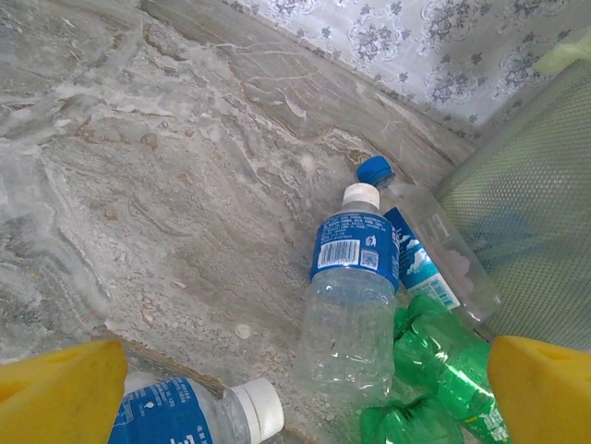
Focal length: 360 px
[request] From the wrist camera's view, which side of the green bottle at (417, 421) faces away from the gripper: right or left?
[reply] right
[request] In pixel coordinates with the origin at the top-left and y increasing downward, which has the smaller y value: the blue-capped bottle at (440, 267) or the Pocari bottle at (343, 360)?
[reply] the blue-capped bottle
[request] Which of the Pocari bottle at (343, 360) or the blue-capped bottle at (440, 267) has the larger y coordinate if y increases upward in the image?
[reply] the blue-capped bottle
